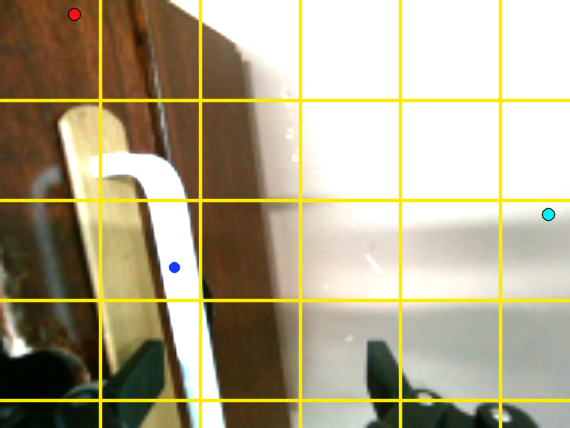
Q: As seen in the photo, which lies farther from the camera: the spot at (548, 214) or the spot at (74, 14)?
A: The spot at (548, 214)
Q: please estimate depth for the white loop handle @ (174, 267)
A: 126 millimetres
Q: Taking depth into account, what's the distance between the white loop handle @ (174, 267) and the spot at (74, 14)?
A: 104 millimetres
